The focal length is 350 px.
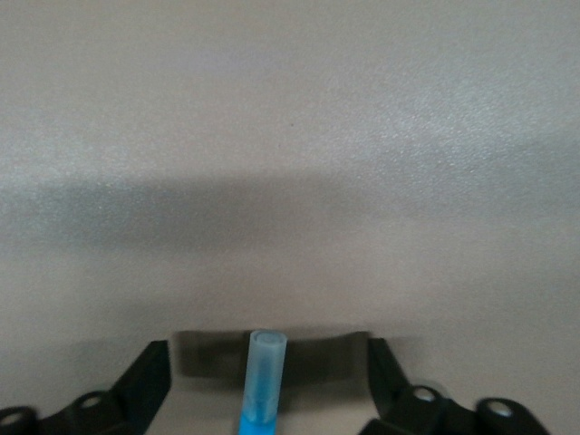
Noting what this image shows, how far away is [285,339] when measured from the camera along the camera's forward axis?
0.147 metres

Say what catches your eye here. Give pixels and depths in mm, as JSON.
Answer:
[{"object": "blue marker", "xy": [260, 381], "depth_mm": 141}]

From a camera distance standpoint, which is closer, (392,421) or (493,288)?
(392,421)

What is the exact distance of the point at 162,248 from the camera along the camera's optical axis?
0.479 feet

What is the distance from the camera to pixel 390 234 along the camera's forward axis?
0.144 metres

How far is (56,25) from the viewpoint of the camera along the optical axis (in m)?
0.136

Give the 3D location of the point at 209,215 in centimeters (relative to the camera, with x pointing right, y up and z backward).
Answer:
(-3.4, 0.2, -14.4)

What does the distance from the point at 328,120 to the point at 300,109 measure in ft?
0.040

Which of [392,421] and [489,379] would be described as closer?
[392,421]

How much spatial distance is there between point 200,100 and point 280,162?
40mm

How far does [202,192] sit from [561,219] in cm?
14.7

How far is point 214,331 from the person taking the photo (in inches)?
5.89

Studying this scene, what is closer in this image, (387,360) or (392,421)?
(392,421)

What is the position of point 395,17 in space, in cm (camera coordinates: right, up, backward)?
(4.0, 7.8, -13.4)

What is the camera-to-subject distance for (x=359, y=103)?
0.138m

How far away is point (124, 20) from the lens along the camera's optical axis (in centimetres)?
13.6

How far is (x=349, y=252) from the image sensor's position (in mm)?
145
